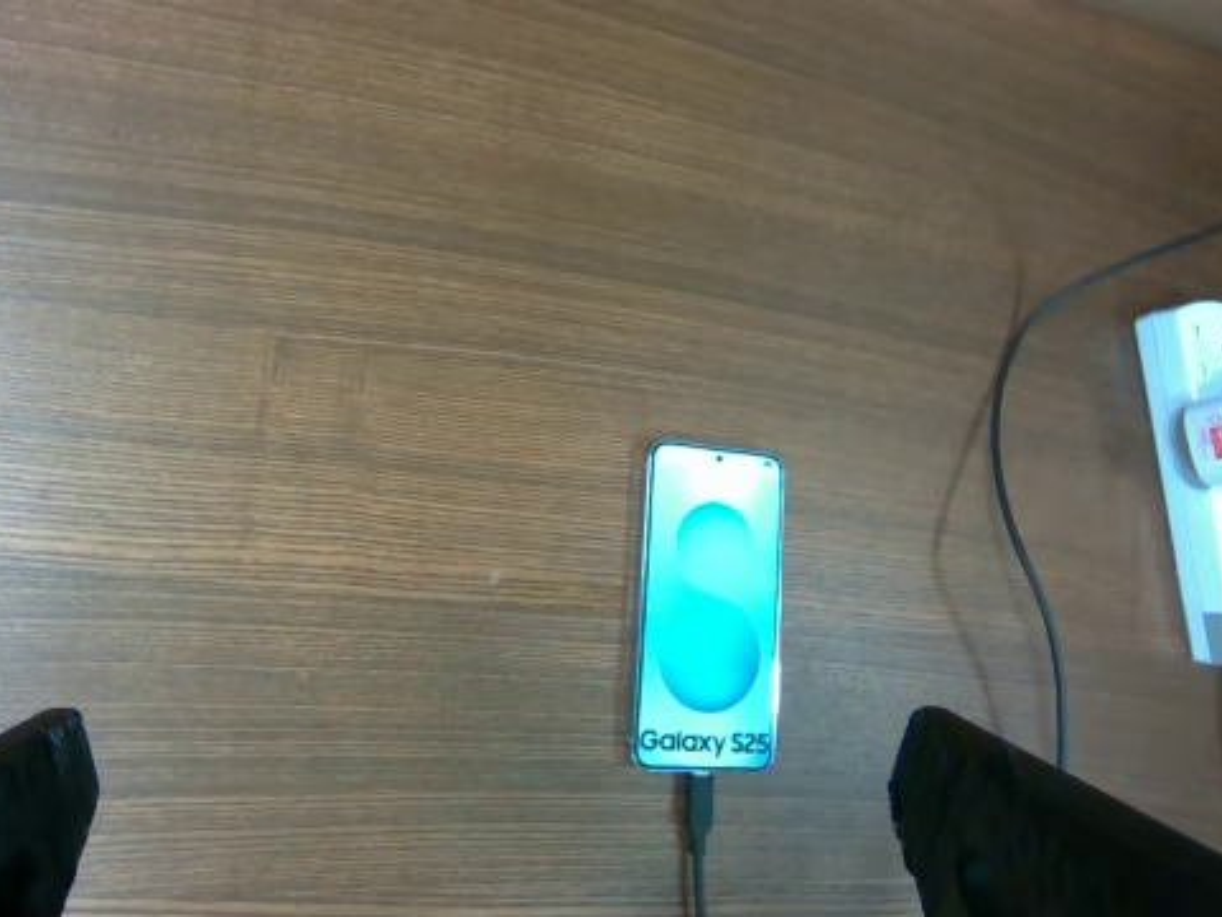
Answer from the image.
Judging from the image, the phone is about 145 mm long.
